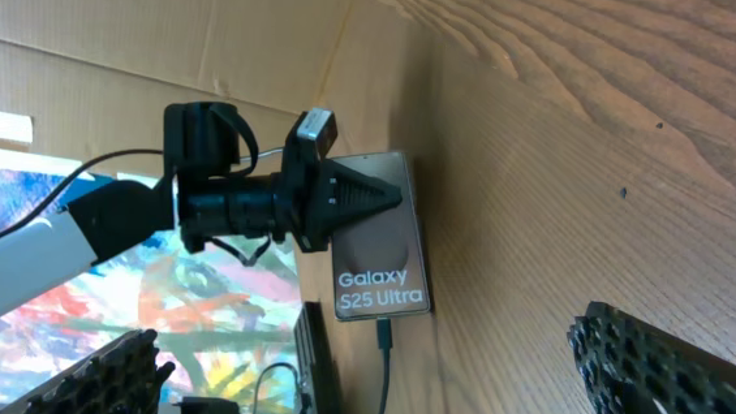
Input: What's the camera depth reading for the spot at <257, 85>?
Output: 76.2 cm
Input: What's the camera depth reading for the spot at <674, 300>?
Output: 18.2 cm
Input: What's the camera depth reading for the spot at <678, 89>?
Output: 19.4 cm
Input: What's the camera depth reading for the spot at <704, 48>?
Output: 18.7 cm
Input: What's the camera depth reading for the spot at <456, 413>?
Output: 29.5 cm
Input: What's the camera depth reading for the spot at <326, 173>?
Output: 36.5 cm
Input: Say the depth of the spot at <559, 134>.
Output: 25.3 cm
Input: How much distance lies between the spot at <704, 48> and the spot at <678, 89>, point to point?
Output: 1.8 cm
